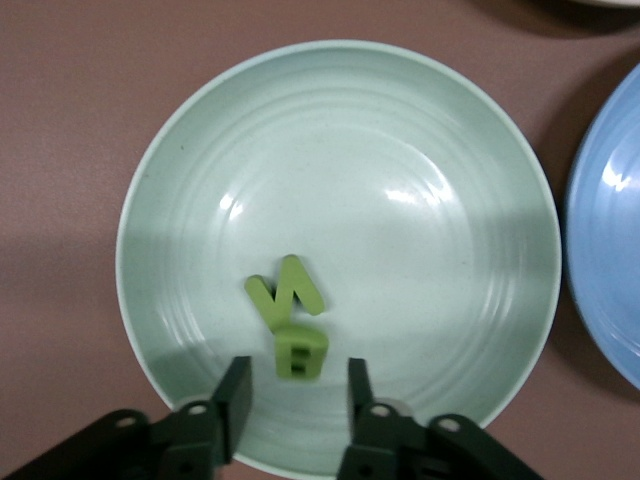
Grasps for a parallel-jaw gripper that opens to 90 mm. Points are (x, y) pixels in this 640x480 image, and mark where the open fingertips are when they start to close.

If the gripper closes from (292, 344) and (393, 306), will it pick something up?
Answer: No

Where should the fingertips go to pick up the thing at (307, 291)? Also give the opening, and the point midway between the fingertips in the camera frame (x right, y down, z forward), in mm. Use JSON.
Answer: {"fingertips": [[240, 376], [362, 291]], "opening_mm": 74, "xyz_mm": [-11, 44, 191]}

